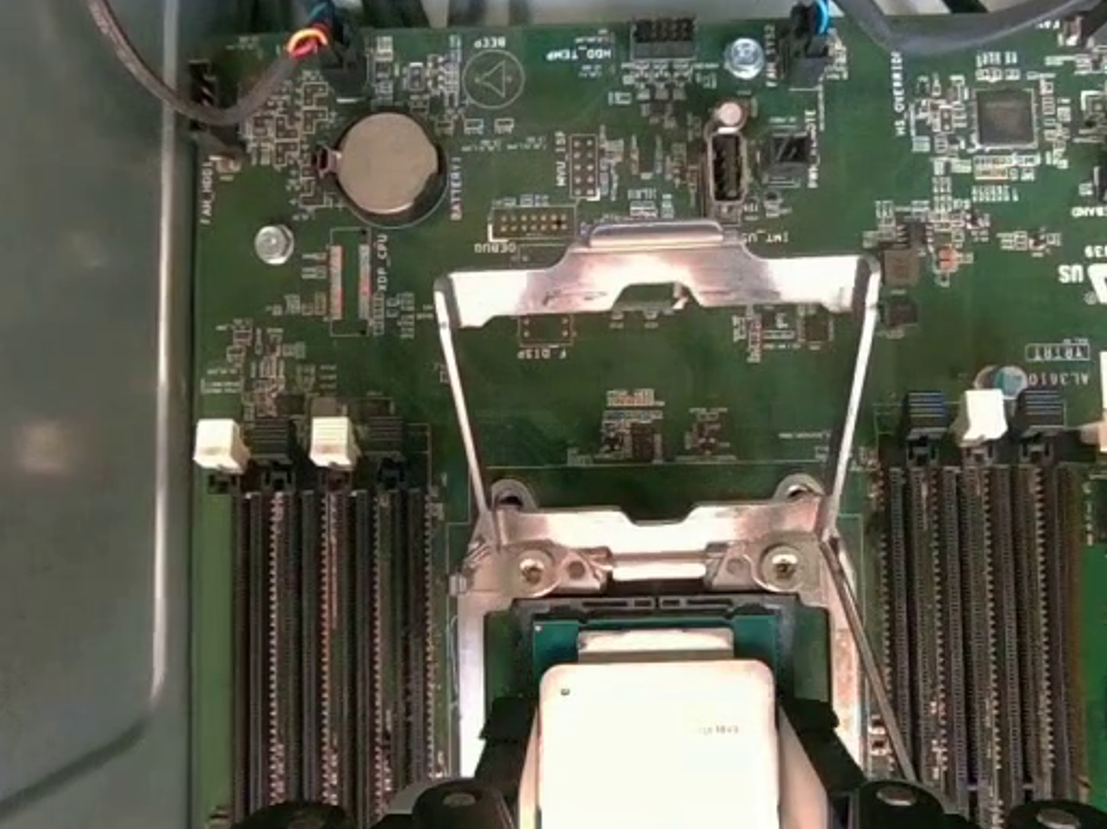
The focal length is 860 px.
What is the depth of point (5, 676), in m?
0.12
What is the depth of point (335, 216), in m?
0.17
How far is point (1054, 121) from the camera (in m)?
0.17
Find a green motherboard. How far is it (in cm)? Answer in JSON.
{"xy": [1071, 212], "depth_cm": 16.8}
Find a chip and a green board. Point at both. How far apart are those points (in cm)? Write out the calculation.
Chip: pixel (1004, 109), depth ≈ 16.9 cm
Green board: pixel (652, 406), depth ≈ 16.6 cm
Offset across the image ≈ 9.2 cm
Depth offset = 16.9 - 16.6 = 0.3 cm
Straight-line distance = sqrt(offset across the image^2 + depth offset^2) = sqrt(9.2^2 + 0.3^2) = 9.2 cm
